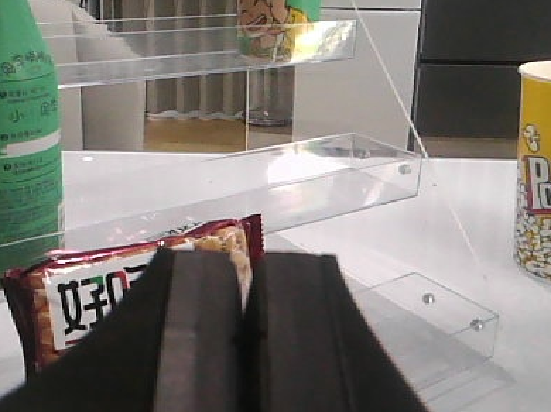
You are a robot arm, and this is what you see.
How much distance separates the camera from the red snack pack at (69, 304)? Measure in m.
0.335
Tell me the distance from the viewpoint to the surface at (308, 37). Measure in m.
0.521
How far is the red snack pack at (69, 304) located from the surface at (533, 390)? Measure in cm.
31.2
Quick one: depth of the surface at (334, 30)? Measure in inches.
20.9
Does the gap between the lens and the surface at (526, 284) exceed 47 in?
Nope.
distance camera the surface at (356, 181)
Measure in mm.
497
